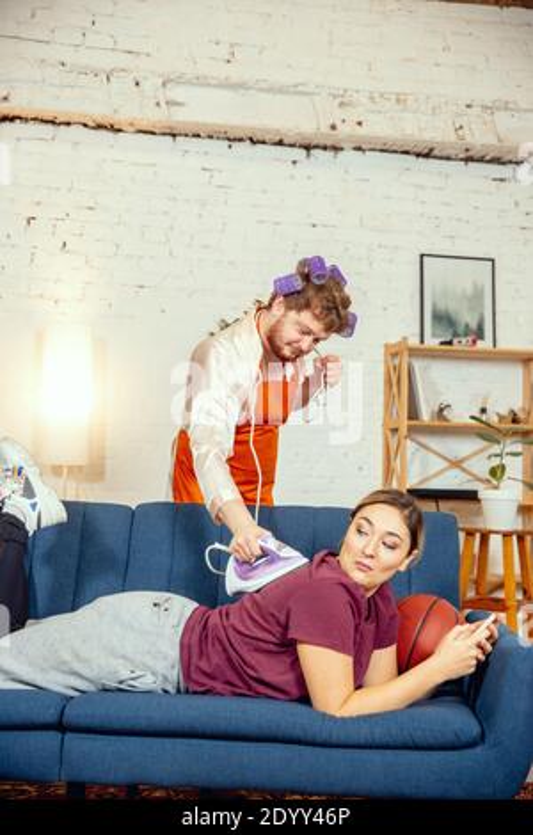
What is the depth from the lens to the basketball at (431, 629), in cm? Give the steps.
Opposite edges: (411, 594), (411, 668)
True span parallel to the image plane ≈ 17.4 cm
Apparent span = 668 - 594 = 74 px
Focal length ≈ 900 px
Depth = focal length × true span / apparent span = 900 × 17.4 / 74 = 211.6 cm
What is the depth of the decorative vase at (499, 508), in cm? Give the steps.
Opposite edges: (499, 487), (499, 530)
True span parallel to the image plane ≈ 20.0 cm
Apparent span = 530 - 487 = 43 px
Depth = focal length × true span / apparent span = 900 × 20.0 / 43 = 418.6 cm
